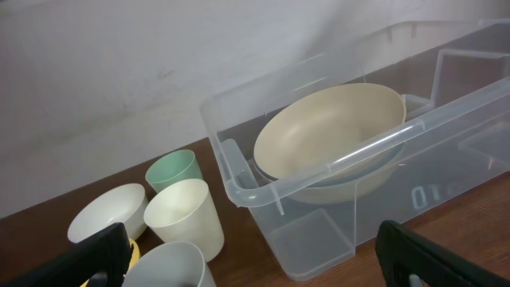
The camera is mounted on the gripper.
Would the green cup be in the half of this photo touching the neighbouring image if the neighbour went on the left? yes
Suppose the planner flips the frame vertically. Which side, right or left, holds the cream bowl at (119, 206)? left
